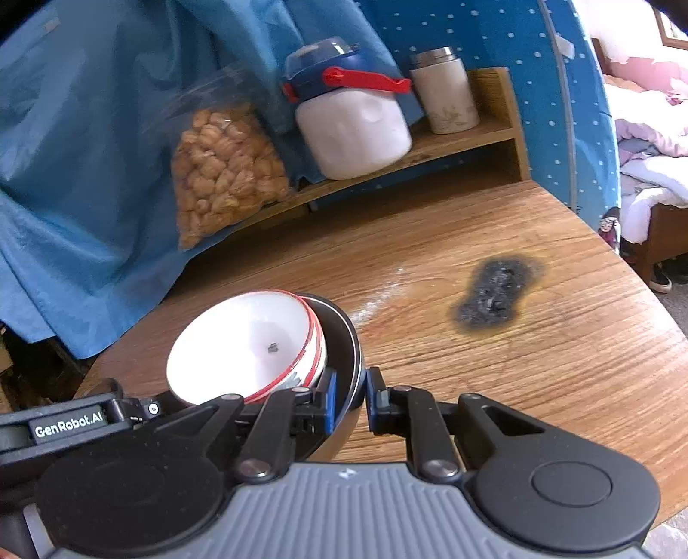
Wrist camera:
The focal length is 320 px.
Prompt: How far is the spot at (158, 159) to the steel plate near (344, 339)? Use a full sentence.
Response: From the spot at (158, 159) to the steel plate near (344, 339) it is 459 mm.

Prompt: What's farther from the viewpoint: the spot at (471, 275) or the steel plate near (344, 339)? Use a full sentence.
Response: Of the spot at (471, 275) and the steel plate near (344, 339), the camera is farther from the spot at (471, 275).

Prompt: In this image, which is closer: the spot at (158, 159) or the spot at (425, 399)? Use a full sentence.
Response: Checking the spot at (158, 159) against the spot at (425, 399), the one with less depth is the spot at (425, 399).

Prompt: Of the spot at (400, 86) and the spot at (383, 411), which has the smaller depth? Use a full sentence.
Response: Comparing how far the spot at (400, 86) and the spot at (383, 411) are from the camera, the nearer is the spot at (383, 411).

